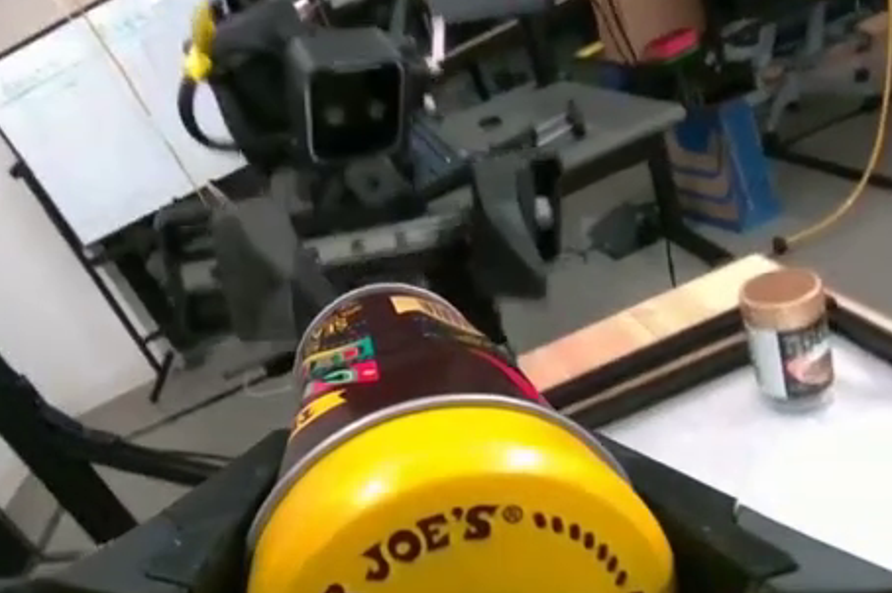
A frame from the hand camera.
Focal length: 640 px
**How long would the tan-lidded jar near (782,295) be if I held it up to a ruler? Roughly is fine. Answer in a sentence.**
In the real world, the longest dimension of the tan-lidded jar near (782,295) is about 0.12 m.

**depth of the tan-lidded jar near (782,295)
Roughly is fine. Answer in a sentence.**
In this image, the depth of the tan-lidded jar near (782,295) is roughly 0.51 m.

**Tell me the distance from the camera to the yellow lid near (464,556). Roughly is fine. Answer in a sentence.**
The yellow lid near (464,556) lies at roughly 0.06 m from the camera.

